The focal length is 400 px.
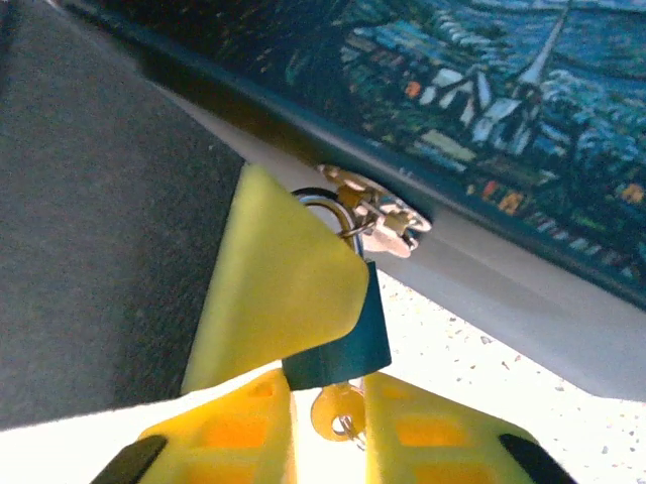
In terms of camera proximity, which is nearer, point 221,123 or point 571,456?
point 221,123

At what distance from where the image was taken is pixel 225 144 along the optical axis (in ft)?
0.180

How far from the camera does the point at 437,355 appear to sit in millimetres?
161

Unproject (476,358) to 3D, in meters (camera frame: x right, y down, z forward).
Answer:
(0.061, 0.045, 0.157)

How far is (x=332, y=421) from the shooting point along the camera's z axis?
9.2 cm

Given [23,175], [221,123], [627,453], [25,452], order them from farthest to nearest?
[25,452] → [627,453] → [221,123] → [23,175]

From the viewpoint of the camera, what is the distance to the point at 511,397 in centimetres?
15.4

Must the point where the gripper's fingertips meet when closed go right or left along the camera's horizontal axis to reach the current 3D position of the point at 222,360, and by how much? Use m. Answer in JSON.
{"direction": "left", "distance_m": 0.016}

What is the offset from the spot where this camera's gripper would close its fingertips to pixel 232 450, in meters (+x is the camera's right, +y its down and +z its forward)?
(-0.016, -0.003, -0.033)

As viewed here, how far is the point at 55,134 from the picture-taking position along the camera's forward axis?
0.048 metres

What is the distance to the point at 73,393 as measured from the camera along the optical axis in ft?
0.171

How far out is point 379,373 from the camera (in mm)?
87

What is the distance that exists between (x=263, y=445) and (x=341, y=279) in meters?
0.032

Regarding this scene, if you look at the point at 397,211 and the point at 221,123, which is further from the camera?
the point at 221,123

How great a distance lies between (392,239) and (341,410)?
42 mm

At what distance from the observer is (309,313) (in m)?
0.071

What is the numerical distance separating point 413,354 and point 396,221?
98 mm

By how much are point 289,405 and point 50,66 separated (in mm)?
64

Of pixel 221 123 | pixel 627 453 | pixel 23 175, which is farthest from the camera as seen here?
pixel 627 453

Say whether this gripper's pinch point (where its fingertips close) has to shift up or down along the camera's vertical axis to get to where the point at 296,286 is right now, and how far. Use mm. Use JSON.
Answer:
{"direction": "up", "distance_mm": 28}

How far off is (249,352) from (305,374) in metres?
0.027

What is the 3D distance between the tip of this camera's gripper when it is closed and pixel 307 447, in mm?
95

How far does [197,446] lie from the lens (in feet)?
0.206

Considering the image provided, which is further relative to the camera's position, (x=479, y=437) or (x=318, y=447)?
(x=318, y=447)

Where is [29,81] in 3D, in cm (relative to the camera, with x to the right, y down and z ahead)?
(-3.5, -2.0, 4.7)

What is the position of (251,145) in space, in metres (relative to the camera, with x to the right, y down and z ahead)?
(-0.020, -0.027, 0.106)
